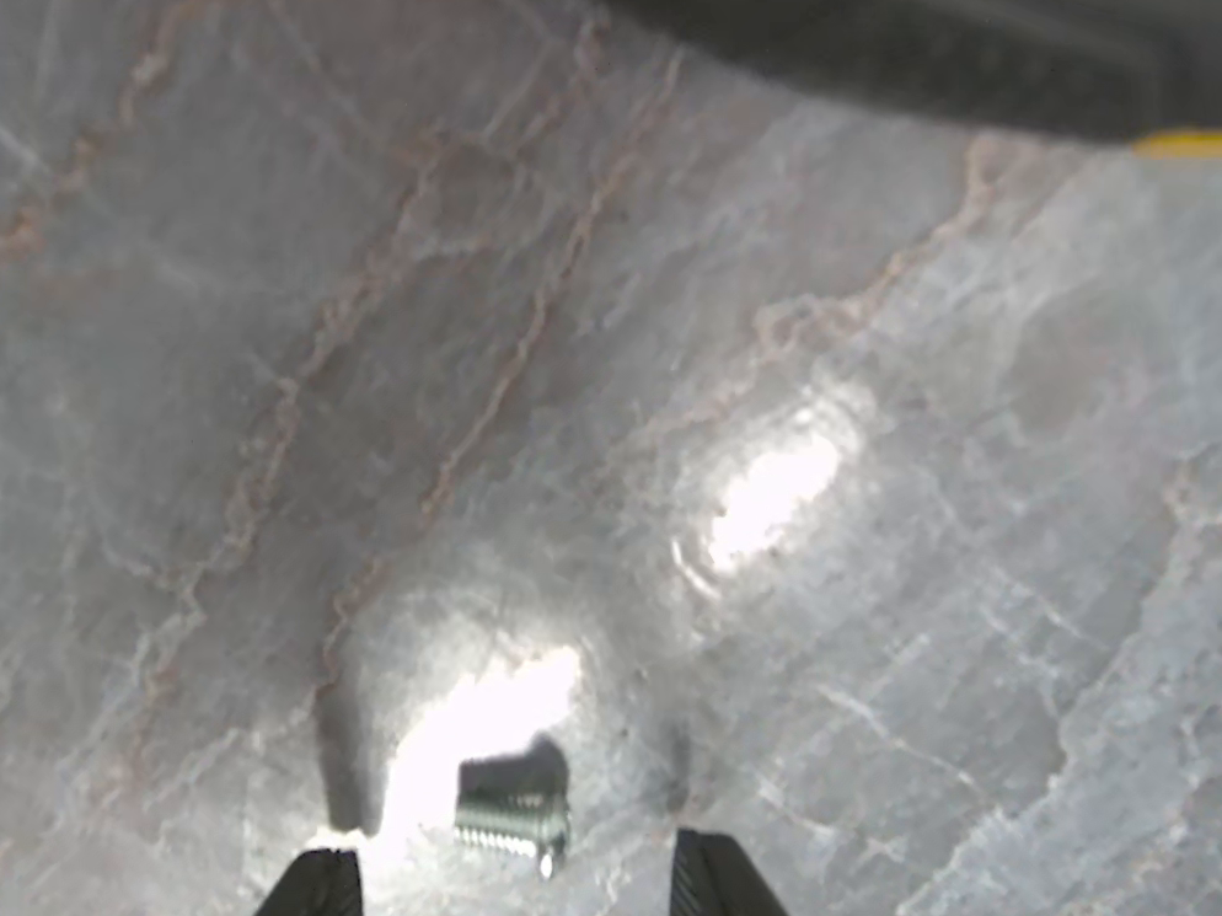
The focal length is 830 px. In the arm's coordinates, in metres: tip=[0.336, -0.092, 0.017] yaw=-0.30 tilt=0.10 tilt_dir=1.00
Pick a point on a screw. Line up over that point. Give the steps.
Screw: at (497, 820)
Where the gripper would land: (519, 838)
Gap right in the image ~ -0.003 m
Gap up in the image ~ 0.002 m
Image right, in the arm's axes = (cos(yaw), sin(yaw)) = (cos(-0.30), sin(-0.30)) = (0.955, -0.296)
Image up, in the arm's axes = (-sin(yaw), cos(yaw)) = (0.296, 0.955)
Move = gap right * image right + gap up * image up = -0.003 * (0.955, -0.296) + 0.002 * (0.296, 0.955) = (-0.002, 0.003) m
New position = tip + move = (0.336, -0.092) + (-0.002, 0.003) = (0.334, -0.089) m
Length of the move = sqrt((-0.002)**2 + 0.003**2) = 0.004 m
Already lined up (within 0.02 m)? 0.004 < 0.02, so yes
